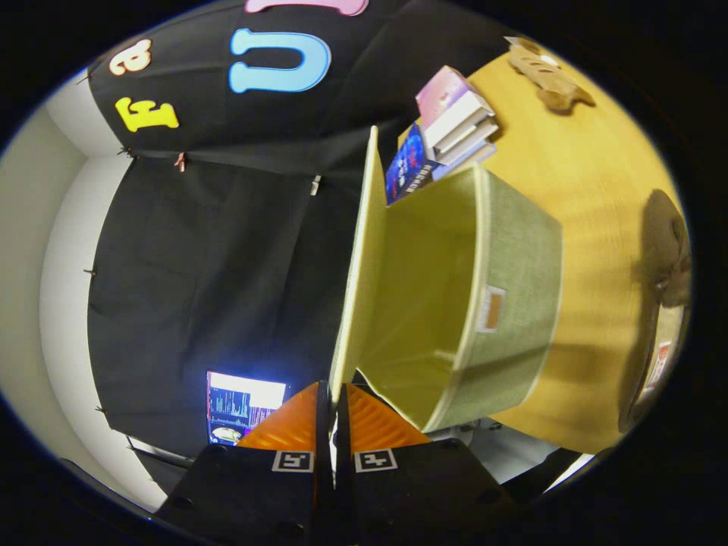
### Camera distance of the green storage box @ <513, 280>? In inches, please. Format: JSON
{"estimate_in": 6.7}

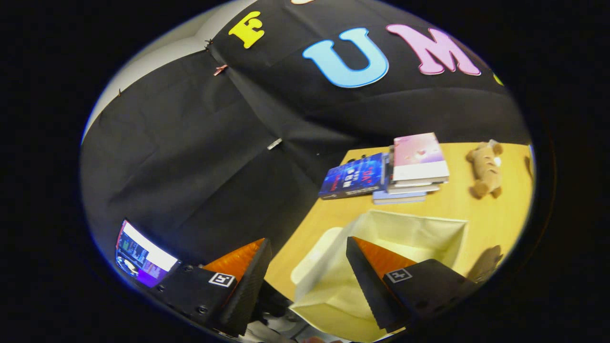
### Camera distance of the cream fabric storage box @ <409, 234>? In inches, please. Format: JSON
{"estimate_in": 9.6}

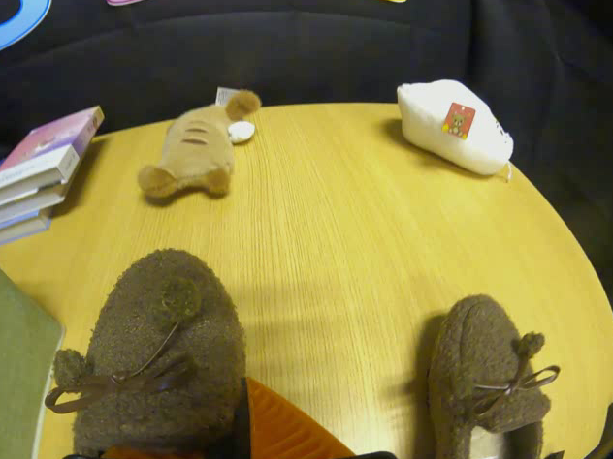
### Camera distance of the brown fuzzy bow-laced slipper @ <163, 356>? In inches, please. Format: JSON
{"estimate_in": 4.1}

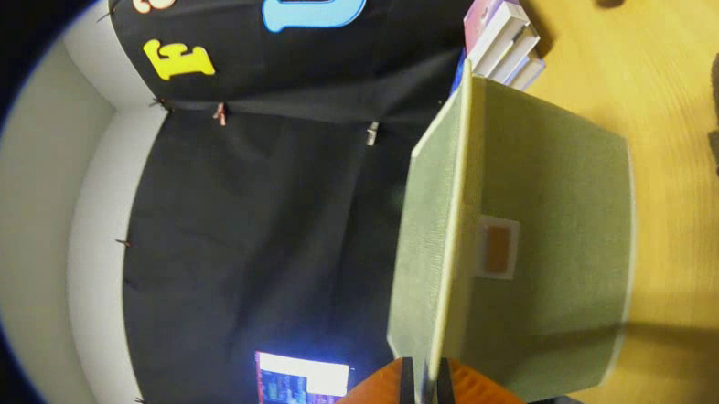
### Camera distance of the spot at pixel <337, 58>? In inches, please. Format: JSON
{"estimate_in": 36.2}

